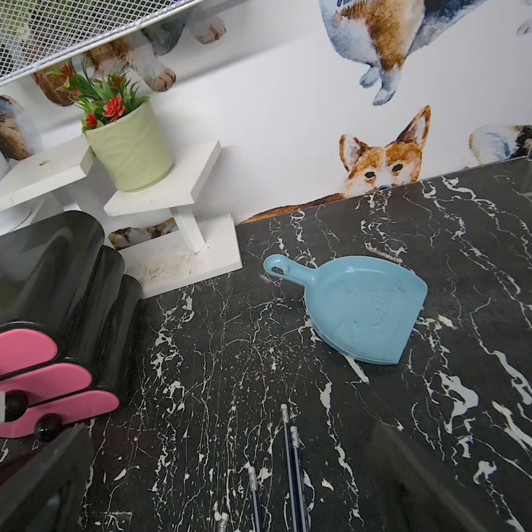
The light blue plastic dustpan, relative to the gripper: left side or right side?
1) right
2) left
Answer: 1) right
